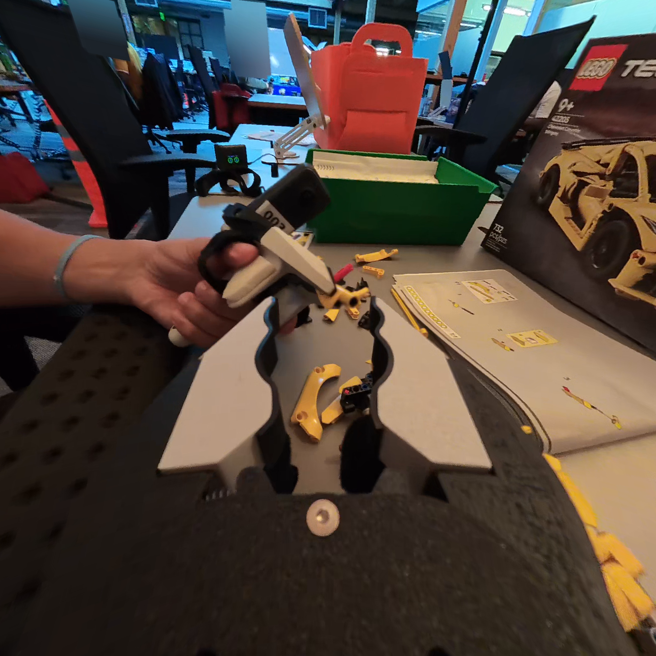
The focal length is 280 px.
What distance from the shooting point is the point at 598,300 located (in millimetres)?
347

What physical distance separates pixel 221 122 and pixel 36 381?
3.046 meters

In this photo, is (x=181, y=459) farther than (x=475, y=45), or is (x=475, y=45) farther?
(x=475, y=45)

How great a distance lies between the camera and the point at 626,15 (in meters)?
3.073

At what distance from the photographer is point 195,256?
0.714 feet

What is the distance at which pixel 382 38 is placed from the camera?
0.731 meters

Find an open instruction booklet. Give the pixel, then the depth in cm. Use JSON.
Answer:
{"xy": [515, 355], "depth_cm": 27.5}

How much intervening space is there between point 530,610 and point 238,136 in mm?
1471

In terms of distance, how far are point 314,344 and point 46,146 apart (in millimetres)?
4661

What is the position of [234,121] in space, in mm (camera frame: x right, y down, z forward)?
(-846, -1866, 2491)

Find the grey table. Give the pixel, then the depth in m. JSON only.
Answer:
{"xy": [443, 255], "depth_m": 0.460}

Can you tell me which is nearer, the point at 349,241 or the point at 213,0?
the point at 349,241

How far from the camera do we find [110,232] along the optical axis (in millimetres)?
874

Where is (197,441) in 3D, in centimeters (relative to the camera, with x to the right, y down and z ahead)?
(-3.2, 2.8, 6.7)

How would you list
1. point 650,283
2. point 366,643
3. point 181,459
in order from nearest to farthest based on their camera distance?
1. point 366,643
2. point 181,459
3. point 650,283

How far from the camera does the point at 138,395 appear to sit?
0.202 metres

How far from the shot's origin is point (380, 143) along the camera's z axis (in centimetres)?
86.7

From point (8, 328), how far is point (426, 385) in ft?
1.563

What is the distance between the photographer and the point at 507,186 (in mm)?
2273
